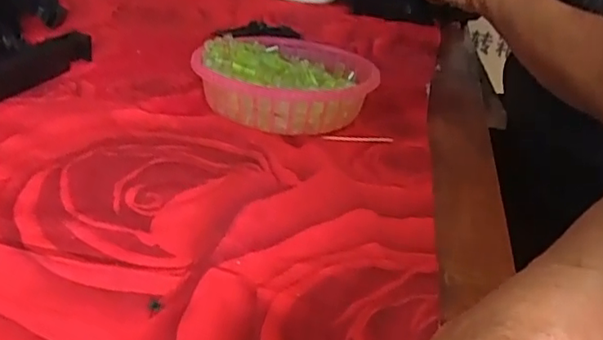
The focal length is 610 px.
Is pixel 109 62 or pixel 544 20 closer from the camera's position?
pixel 544 20

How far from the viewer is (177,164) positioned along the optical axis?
452 mm

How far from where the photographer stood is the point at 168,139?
488 millimetres

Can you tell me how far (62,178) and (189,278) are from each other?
0.142m

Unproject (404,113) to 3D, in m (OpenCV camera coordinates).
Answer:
(0.102, -0.056, 0.605)

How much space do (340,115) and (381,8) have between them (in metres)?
0.559

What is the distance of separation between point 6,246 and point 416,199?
26.7 cm

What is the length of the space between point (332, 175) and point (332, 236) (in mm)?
86

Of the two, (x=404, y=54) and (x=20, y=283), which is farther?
(x=404, y=54)

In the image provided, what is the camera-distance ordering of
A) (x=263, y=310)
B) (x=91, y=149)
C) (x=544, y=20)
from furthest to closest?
(x=544, y=20) → (x=91, y=149) → (x=263, y=310)

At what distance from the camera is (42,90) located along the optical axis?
0.549m

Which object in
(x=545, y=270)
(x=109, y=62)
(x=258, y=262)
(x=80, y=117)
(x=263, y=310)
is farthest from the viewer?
(x=109, y=62)

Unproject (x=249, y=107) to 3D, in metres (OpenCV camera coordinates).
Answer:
(-0.042, -0.051, 0.500)

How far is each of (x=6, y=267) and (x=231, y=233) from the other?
0.123 metres

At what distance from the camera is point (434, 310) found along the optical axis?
33.4cm

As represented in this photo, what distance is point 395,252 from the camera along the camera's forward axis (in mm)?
374

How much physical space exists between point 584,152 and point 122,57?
509 mm

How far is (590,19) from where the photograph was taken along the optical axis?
20.99 inches

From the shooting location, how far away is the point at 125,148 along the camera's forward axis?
46.6 centimetres

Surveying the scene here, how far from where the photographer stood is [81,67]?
2.022 ft

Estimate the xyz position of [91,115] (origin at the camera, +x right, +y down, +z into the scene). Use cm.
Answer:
(-17.2, -4.5, 50.1)

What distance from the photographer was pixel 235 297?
30.7 cm

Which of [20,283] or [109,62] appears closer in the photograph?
[20,283]
